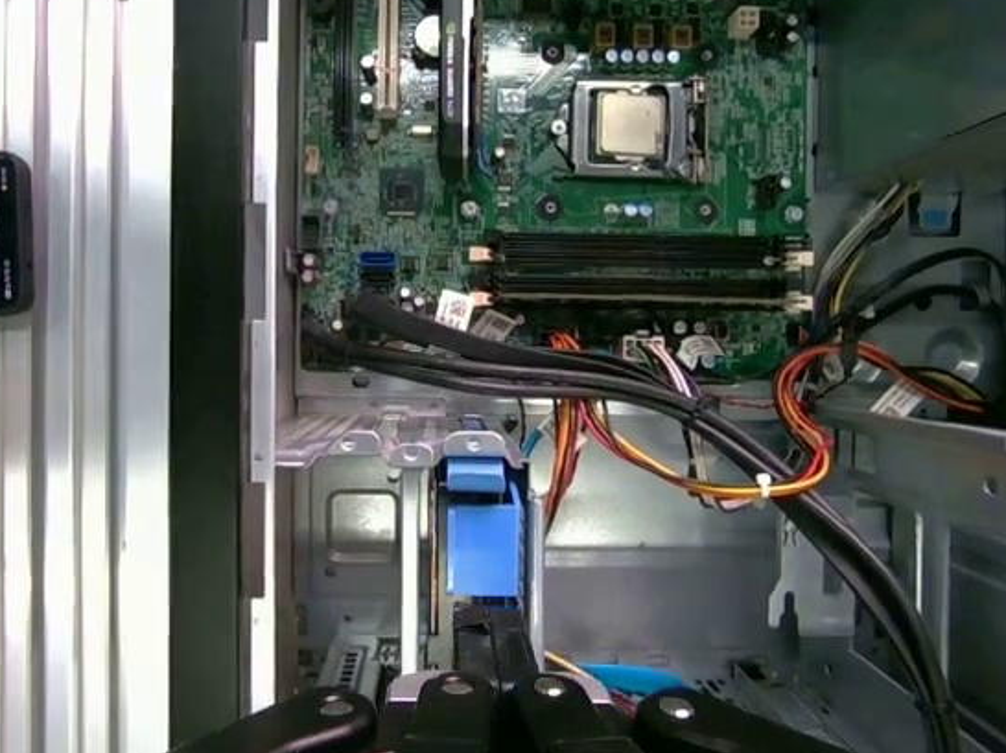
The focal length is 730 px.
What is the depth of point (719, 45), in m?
0.350
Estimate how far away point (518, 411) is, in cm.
34.4
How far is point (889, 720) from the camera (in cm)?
28.6
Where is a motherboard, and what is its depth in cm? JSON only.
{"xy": [553, 87], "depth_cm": 35.0}
